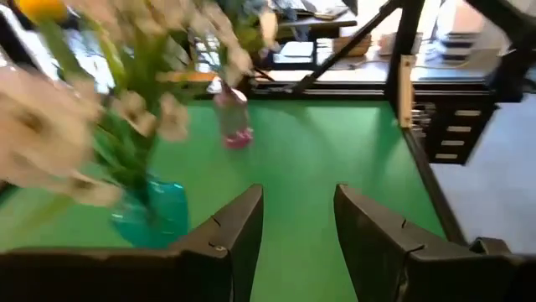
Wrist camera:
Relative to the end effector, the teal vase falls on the left.
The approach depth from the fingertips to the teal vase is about 17cm.
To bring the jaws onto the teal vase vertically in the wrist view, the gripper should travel 13cm down.
